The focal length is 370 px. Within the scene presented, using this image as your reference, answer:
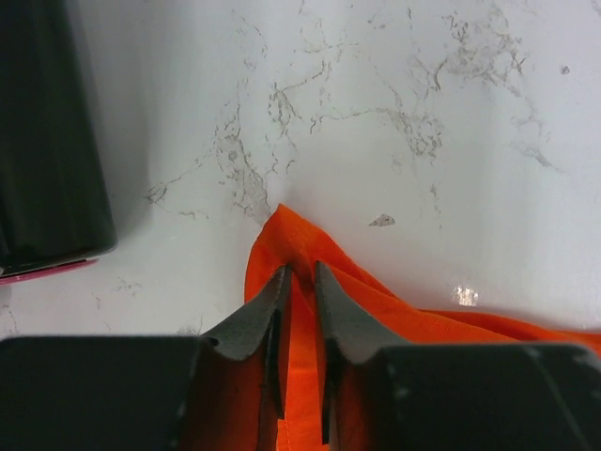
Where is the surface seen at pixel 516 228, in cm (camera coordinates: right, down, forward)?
(9.6, 0.1, 16.8)

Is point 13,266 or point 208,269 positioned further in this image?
point 208,269

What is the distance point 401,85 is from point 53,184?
15.0 centimetres

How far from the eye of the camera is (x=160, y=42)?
17.6cm

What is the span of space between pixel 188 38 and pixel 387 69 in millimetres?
95

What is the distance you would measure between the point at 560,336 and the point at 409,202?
90mm

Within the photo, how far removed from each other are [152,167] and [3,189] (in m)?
0.07

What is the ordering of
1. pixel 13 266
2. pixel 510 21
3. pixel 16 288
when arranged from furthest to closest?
1. pixel 16 288
2. pixel 510 21
3. pixel 13 266

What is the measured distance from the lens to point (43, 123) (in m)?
0.14

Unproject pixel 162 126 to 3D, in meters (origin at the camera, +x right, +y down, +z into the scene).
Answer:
(-0.070, -0.049, 0.178)

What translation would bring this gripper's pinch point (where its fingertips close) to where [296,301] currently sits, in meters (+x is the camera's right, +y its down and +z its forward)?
(-0.003, 0.015, 0.018)

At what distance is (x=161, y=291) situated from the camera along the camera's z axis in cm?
18.5

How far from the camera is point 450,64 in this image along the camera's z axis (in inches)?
6.50

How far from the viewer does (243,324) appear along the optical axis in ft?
0.28

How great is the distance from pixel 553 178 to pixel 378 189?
78 millimetres

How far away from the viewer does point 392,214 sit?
17.2cm

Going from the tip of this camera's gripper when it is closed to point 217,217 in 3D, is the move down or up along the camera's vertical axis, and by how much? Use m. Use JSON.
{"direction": "up", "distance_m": 0.023}

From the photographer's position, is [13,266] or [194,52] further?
[194,52]

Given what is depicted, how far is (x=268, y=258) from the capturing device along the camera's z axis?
174 mm

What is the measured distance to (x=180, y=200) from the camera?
0.18 metres

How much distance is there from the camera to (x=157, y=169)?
7.10 inches

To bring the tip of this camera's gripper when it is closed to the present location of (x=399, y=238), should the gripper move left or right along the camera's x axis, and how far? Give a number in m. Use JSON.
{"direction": "right", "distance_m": 0.046}

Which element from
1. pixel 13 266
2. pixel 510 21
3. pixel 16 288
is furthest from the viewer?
pixel 16 288

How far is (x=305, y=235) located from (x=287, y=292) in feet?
0.17

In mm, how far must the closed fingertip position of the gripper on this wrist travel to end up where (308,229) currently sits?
28

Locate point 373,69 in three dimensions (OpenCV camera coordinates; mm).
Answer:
(31, -72, 168)
